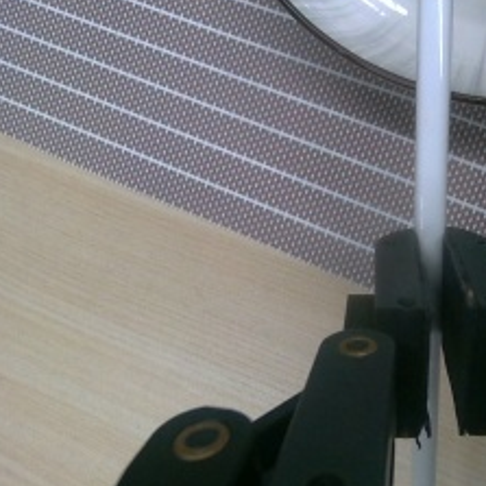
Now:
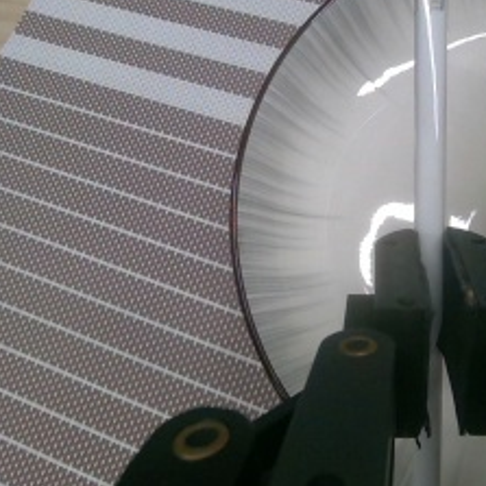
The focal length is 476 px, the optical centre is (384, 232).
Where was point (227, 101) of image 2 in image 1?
out of view
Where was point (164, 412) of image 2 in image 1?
[164, 49]
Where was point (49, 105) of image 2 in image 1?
out of view
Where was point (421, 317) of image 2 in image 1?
on the gripper
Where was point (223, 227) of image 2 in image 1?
out of view
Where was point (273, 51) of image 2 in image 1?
out of view
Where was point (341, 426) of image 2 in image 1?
on the gripper
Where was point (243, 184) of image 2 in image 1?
out of view
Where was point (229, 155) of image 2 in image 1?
out of view
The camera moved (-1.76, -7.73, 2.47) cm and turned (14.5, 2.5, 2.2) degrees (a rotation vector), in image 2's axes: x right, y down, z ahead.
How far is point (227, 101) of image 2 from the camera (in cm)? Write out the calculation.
Same point in image 1: out of view, so can't triangulate
Estimated depth ≈ 17.8 cm
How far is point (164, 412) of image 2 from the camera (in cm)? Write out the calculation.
Same point in image 1: (164, 49)
Lens distortion: small
Without the rotation = (164, 49) rotated by (-14.5, -2.5, -2.2) degrees = (148, 184)
Disparity in y = 184 - 412 = -228 px
Pixels from centre = 184 - 232 = -48 px
Depth = (focal length · move down - pixels from centre · move ahead) / disparity = (476 · (-7.73) - (-48) · 2.47) / (-228) = (-3679.48 - (-118.56)) / (-228) = -3560.92 / (-228) = 15.6 cm
